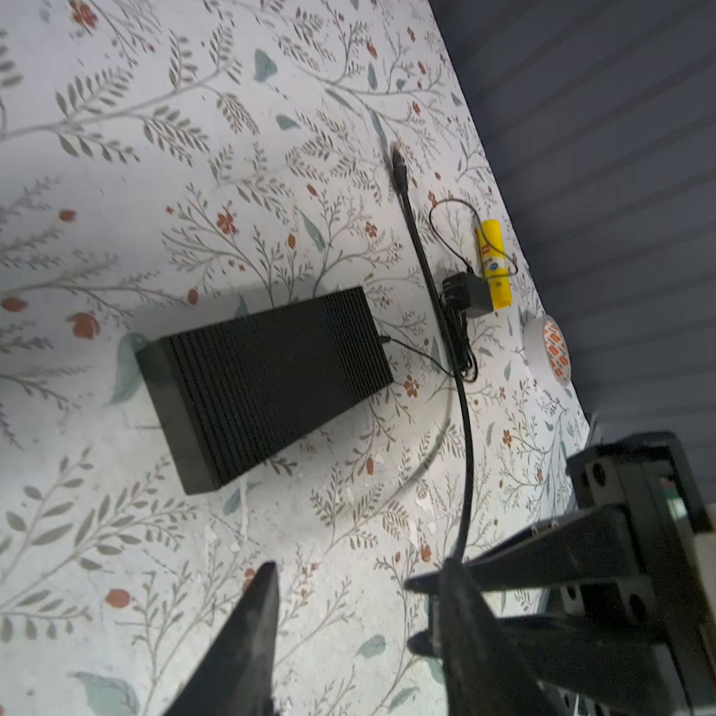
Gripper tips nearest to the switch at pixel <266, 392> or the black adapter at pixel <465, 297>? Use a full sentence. Between the switch at pixel <266, 392> and the black adapter at pixel <465, 297>, the end effector is closest to the switch.
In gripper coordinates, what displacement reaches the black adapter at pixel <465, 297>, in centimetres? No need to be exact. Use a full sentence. The fingertips will meet the black adapter at pixel <465, 297> after a gripper-frame move of 11 centimetres to the right, 5 centimetres down and 31 centimetres forward.
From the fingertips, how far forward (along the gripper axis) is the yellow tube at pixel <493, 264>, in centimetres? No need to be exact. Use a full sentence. To be level with the yellow tube at pixel <493, 264>, the gripper must still advance 40 centimetres.
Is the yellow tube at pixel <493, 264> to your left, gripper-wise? No.
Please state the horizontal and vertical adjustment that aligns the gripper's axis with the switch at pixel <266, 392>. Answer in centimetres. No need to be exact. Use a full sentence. To center the switch at pixel <266, 392> on the tool axis, the gripper moves 4 centimetres to the left and 3 centimetres down.
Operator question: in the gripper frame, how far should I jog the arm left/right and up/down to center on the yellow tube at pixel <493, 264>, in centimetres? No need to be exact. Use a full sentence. To center the yellow tube at pixel <493, 264> on the tool axis, the gripper moves 16 centimetres to the right and 5 centimetres down.
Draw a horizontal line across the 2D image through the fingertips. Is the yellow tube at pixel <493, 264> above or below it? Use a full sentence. The yellow tube at pixel <493, 264> appears above the fingertips in the 2D image.
